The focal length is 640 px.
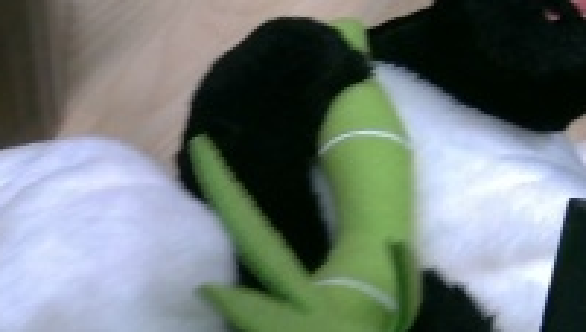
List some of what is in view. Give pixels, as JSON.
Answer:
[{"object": "green bamboo stalk", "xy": [316, 318]}]

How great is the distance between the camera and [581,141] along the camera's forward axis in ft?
1.022

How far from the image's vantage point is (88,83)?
0.287 meters

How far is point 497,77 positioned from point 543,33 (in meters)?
0.017

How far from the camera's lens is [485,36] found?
0.196 meters

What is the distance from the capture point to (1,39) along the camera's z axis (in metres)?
0.197

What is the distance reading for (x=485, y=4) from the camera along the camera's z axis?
0.199 meters

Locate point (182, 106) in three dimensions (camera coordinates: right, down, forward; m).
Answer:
(-0.051, -0.027, 0.288)

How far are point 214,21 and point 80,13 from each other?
6.9 centimetres

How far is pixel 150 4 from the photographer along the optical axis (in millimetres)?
325

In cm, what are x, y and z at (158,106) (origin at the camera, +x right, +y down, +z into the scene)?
(-6.2, -2.7, 28.5)

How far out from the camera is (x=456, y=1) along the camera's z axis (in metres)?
0.203

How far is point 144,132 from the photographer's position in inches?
10.83

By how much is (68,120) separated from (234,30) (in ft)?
0.324
